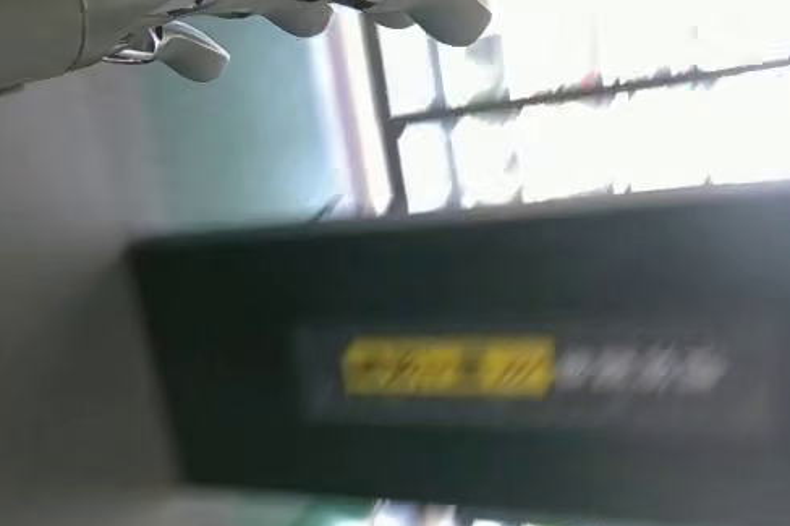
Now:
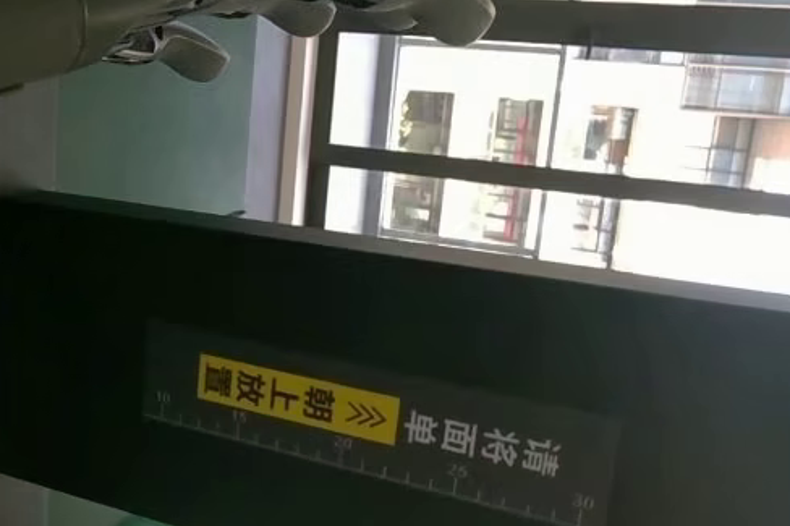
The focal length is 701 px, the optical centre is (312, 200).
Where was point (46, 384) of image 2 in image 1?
[211, 406]
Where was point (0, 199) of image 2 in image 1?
[131, 250]
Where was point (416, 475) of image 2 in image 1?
[577, 414]
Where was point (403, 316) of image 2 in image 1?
[529, 270]
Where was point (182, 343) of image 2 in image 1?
[326, 344]
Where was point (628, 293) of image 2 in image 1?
[750, 200]
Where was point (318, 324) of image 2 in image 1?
[449, 296]
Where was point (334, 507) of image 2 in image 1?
[505, 461]
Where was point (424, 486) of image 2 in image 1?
[588, 423]
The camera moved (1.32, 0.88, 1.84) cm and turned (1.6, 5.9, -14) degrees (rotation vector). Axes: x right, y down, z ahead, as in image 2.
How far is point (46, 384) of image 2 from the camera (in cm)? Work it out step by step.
Same point in image 1: (211, 406)
Lens distortion: small
With the camera's turn undone = (211, 406) rotated by (-1.6, -5.9, 14) degrees = (84, 392)
Shift in x = 84 − 46 = 38 px
Pixels from centre = 84 − 312 = -228 px
Depth = (focal length × move right − pixels from centre × move ahead) / shift = (701 × 1.32 − (-228) × 1.84) / 38 = (925.32 − (-419.52)) / 38 = 1344.84 / 38 = 35.4 cm
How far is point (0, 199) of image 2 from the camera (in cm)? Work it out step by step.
Same point in image 1: (131, 250)
Lens distortion: small
With the camera's turn undone = (131, 250) rotated by (-1.6, -5.9, 14) degrees = (42, 216)
Shift in x = 42 − 0 = 42 px
Pixels from centre = 42 − 312 = -270 px
Depth = (focal length × move right − pixels from centre × move ahead) / shift = (701 × 1.32 − (-270) × 1.84) / 42 = (925.32 − (-496.8)) / 42 = 1422.12 / 42 = 33.9 cm
